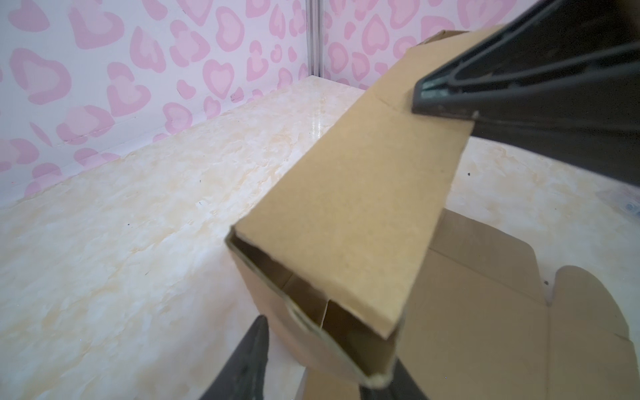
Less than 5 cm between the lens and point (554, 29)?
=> no
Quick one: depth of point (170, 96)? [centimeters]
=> 44.2 cm
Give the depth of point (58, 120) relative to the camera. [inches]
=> 13.7 in
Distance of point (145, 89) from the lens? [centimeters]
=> 41.0 cm
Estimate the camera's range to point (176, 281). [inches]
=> 9.2 in
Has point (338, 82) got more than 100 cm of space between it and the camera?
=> no
